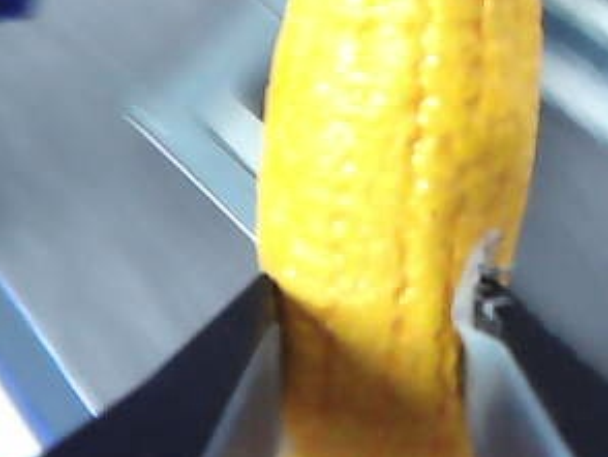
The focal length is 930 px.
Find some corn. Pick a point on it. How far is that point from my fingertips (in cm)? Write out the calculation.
Where the fingertips would meet: pixel (377, 299), depth ≈ 13.4 cm
Corn: pixel (400, 96), depth ≈ 11.2 cm
Forward = object depth - fingertip depth = 11.2 - 13.4 = -2.2 cm
Right of the fingertips ≈ 0.3 cm
Down from the fingertips ≈ -2.9 cm
Distance = √(forward² + right² + down²) = √((-2.2)² + 0.3² + (-2.9)²) = 3.7 cm
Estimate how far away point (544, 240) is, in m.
0.406
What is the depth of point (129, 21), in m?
0.525
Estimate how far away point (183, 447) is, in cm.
8.4
